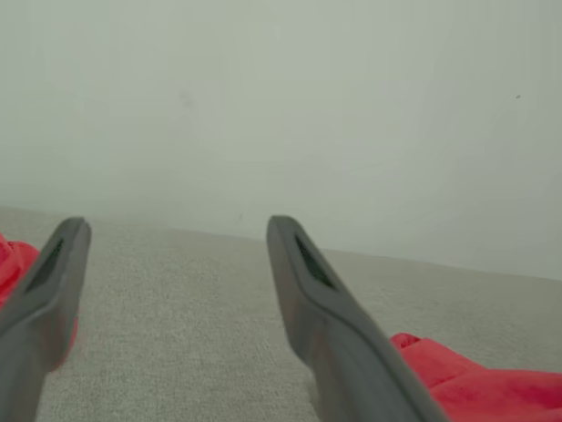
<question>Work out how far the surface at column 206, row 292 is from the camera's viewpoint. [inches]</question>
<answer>13.4</answer>
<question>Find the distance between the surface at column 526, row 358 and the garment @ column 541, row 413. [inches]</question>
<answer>6.9</answer>
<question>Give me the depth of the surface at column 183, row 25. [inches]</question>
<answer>22.2</answer>
